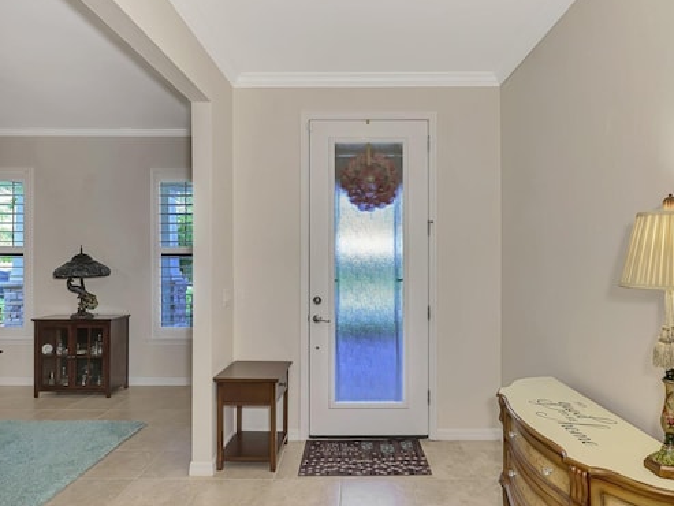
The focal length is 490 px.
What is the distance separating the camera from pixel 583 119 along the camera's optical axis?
7.76 ft

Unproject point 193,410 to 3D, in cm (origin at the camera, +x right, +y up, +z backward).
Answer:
(-92, -102, -317)

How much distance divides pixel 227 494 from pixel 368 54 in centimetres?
288

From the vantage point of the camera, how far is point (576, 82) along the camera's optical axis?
244 cm

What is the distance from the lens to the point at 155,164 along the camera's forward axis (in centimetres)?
524

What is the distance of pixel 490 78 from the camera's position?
11.7 feet

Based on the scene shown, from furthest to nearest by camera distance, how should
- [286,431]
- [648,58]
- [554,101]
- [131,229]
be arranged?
[131,229] → [286,431] → [554,101] → [648,58]

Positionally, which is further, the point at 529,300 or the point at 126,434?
the point at 126,434

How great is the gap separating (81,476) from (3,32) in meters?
2.77

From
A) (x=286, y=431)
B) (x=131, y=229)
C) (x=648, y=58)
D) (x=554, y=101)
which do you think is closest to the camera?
(x=648, y=58)

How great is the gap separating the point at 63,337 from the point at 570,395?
15.5ft

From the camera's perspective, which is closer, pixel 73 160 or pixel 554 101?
pixel 554 101

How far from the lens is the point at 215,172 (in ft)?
10.6

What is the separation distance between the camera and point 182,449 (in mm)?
3548

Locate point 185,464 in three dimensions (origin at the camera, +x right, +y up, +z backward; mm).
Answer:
(-1003, -1400, -3273)

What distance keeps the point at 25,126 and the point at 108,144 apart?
83cm

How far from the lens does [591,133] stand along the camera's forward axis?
229 centimetres

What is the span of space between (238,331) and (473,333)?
176 cm

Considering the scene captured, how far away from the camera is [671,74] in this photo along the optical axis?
1.70 metres

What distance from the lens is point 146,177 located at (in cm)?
524

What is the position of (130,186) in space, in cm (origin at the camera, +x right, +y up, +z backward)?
(-219, 71, -525)

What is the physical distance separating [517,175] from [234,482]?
2.68 meters
